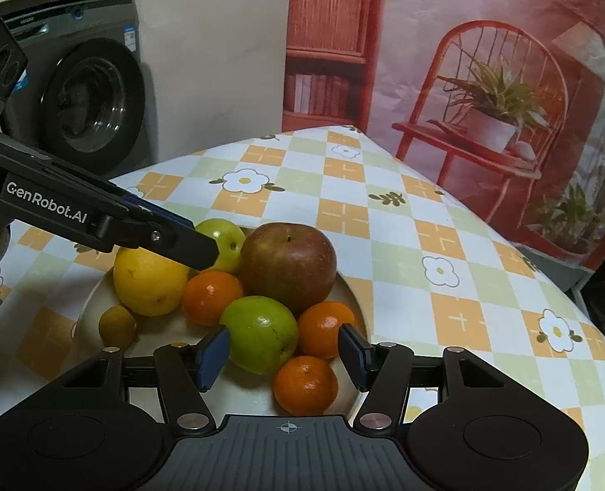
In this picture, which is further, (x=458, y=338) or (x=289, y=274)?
(x=458, y=338)

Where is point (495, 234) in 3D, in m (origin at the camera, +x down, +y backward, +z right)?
(-0.017, -0.350, 0.254)

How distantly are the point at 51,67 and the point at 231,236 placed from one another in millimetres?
870

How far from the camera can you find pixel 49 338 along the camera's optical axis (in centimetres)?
17.6

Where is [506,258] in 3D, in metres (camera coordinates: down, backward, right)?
(0.013, -0.311, 0.243)

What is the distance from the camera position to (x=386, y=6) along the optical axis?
19.95 inches

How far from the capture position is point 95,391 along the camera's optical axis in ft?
0.181

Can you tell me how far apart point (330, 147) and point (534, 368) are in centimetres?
39.7

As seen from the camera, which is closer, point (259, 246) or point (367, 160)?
point (259, 246)

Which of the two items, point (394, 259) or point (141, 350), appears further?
point (394, 259)

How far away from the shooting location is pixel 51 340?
17.5cm

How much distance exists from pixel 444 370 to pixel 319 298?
0.408 ft

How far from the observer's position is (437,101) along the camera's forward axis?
2.078 feet

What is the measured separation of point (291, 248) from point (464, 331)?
0.543ft

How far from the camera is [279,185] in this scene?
0.355 meters

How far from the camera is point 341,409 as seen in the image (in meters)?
0.155

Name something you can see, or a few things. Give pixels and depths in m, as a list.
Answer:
- counter (424, 233): 0.323 m
- lemon (149, 280): 0.174 m
- green apple (260, 333): 0.163 m
- large red apple (288, 263): 0.186 m
- small brownish fruit (117, 326): 0.171 m
- pale plate (91, 300): 0.181 m

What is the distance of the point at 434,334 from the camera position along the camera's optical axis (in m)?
0.225
